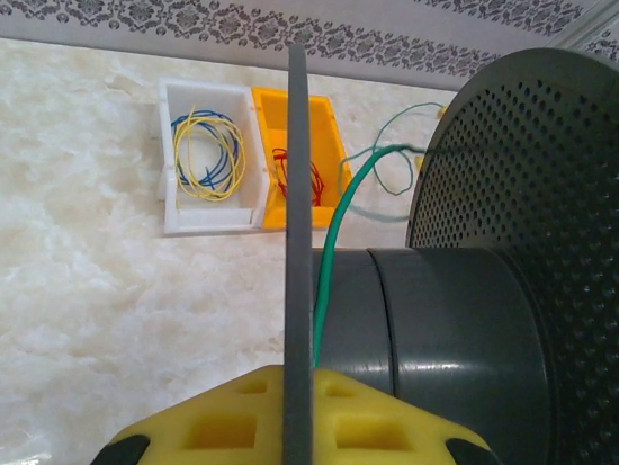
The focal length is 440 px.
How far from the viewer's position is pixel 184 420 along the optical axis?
6.9cm

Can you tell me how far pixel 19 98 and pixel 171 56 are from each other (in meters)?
0.214

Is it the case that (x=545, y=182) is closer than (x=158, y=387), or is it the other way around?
(x=545, y=182)

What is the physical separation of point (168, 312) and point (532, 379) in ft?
1.452

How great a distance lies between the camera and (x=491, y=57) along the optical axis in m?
0.864

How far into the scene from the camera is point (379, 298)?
125 millimetres

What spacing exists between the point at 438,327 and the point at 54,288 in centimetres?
45.0

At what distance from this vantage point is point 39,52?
543mm

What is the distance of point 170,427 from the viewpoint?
0.067m

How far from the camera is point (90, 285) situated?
1.543ft

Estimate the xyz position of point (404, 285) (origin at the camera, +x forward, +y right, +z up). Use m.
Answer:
(0.129, 0.027, -0.015)

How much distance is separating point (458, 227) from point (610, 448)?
89 mm

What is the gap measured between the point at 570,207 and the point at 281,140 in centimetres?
57.6

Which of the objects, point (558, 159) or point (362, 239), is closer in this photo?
point (558, 159)

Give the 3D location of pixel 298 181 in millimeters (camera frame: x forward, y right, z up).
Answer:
(72, -2, 8)

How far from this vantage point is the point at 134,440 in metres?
0.063

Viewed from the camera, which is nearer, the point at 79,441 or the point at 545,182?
the point at 545,182

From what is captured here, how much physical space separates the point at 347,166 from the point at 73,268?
14.16 inches

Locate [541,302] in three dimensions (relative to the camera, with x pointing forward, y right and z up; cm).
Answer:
(12.2, 6.3, -1.9)

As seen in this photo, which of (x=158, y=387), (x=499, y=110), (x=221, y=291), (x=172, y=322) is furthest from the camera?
(x=221, y=291)

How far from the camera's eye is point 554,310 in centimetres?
11.7

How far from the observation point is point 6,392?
1.318 feet

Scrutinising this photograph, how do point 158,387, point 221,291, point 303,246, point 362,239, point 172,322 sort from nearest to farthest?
point 303,246 < point 158,387 < point 172,322 < point 221,291 < point 362,239
